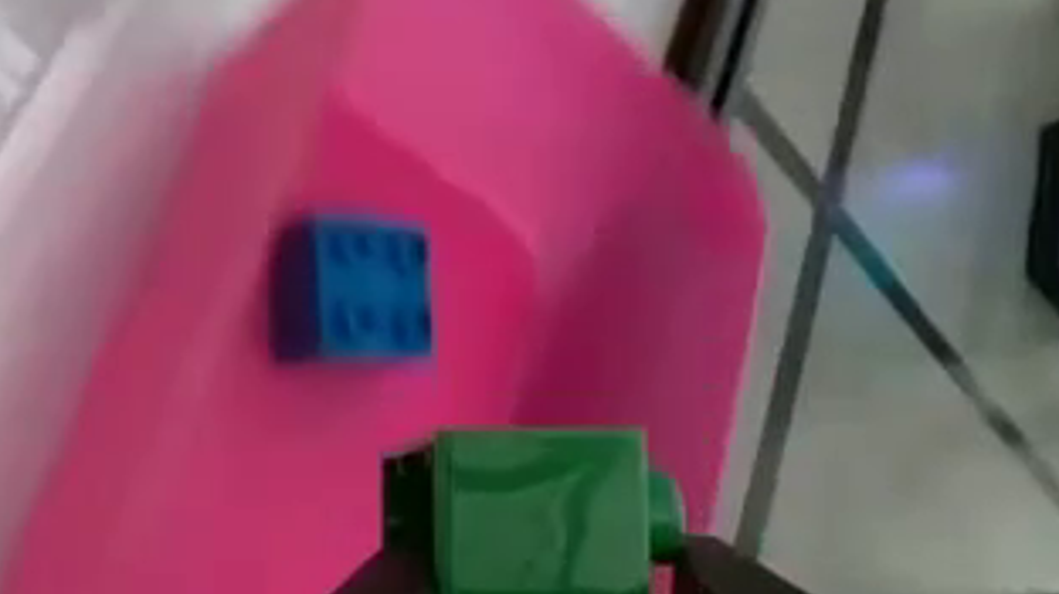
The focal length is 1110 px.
will need to grip the blue square block near 351,259, how wide is it
(in cm)
Answer:
3.5 cm
distance from camera to the green block near 548,534 (cm)?
Answer:
9.6 cm
